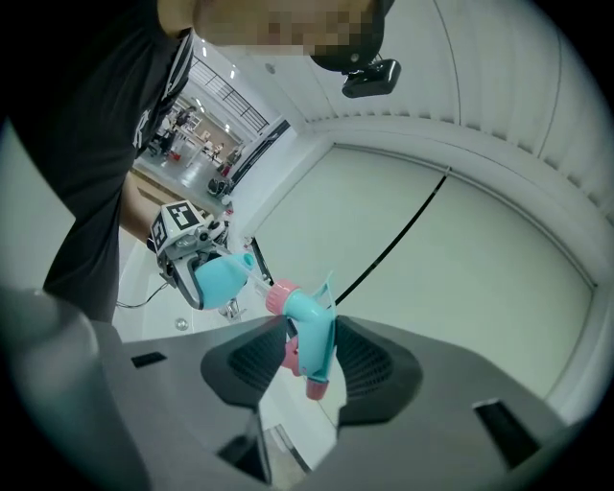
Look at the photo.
Q1. What's the depth to the bottle at [219, 279]?
A1. 0.21 m

Q2. depth of the point at [310, 289]
A2. 1.35 m

Q3. distance from the point at [310, 289] to the bottle at [219, 279]?
A3. 1.20 m

Q4. Hey, which is nearer the camera, the point at [306, 159] or the point at [216, 179]?
A4. the point at [306, 159]

Q5. Depth to the point at [237, 193], please.
A5. 2.96 m

Q6. Is it the case that the point at [366, 186] is closer to the camera than the point at [249, 232]?
A6. yep

Q7. Report the depth value at the point at [383, 158].
A7. 1.37 m

Q8. Could you work out the distance between the point at [383, 158] and the point at [306, 159]?
A8. 1.20 m

